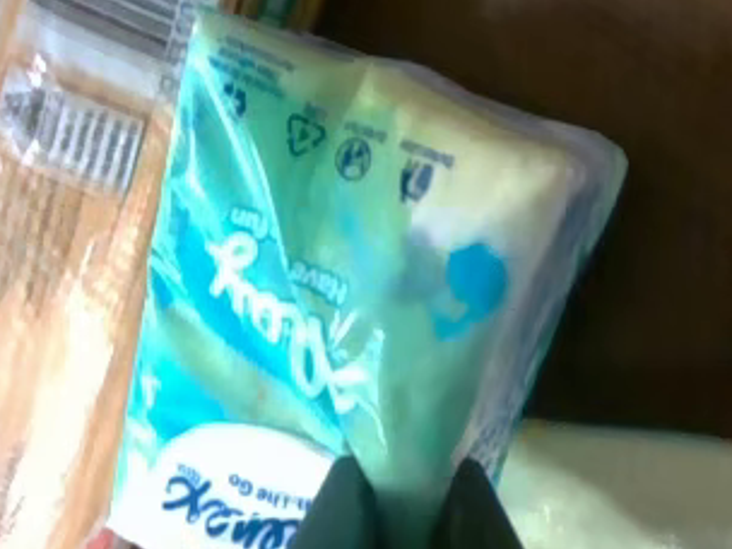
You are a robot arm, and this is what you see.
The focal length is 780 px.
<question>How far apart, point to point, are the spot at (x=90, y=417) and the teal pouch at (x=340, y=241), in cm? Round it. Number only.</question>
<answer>7</answer>
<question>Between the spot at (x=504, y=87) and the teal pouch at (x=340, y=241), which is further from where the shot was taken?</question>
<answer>spot at (x=504, y=87)</answer>
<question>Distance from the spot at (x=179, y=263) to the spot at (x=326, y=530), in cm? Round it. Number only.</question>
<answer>4</answer>
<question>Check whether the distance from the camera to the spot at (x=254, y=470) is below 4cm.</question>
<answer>no</answer>
